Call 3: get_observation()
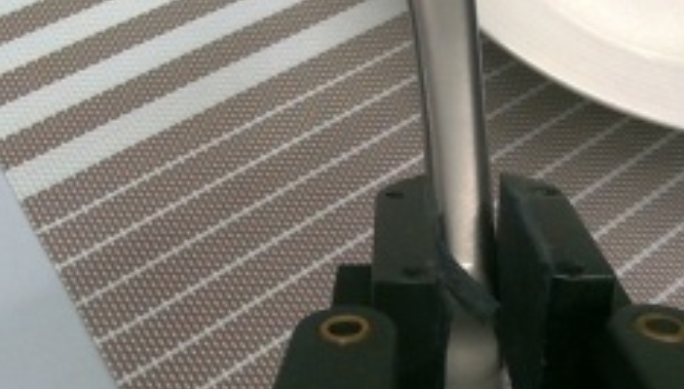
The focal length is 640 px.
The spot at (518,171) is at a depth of 19.6 centimeters.
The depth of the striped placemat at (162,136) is 20.1 centimeters.
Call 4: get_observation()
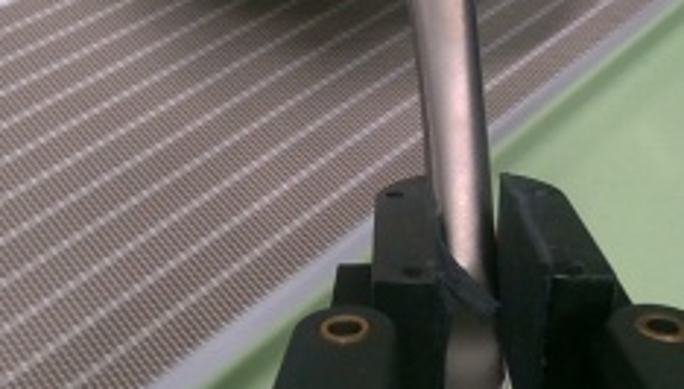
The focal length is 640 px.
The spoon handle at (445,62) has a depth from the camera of 9.8 centimeters.
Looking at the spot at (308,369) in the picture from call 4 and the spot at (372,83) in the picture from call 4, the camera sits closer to the spot at (308,369) in the picture from call 4.
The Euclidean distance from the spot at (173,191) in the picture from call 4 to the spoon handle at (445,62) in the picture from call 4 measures 12.7 centimeters.
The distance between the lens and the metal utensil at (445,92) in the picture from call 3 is 10.1 centimeters.
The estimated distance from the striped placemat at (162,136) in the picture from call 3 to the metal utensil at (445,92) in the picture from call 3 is 12.3 centimeters.
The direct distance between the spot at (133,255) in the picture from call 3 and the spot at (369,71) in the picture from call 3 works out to 9.4 centimeters.
